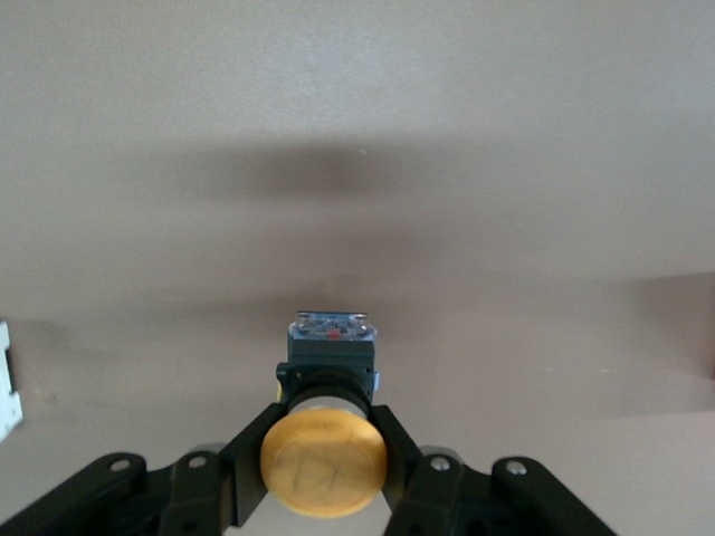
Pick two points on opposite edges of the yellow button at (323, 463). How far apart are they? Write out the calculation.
Physical span ≈ 3.6 cm
Edge pixels: (260, 463), (385, 463)
Span in the image = 385 - 260 = 125 px
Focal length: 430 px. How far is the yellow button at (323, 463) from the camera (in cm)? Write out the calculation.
Depth = focal length * physical span / span in the image = 430 * 3.6 / 125 = 12.4 cm
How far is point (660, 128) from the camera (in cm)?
25.6
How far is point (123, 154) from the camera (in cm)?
24.3
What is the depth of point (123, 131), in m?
0.24
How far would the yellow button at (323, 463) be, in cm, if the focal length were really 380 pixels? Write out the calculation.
Depth = focal length * physical span / span in the image = 380 * 3.6 / 125 = 10.9 cm
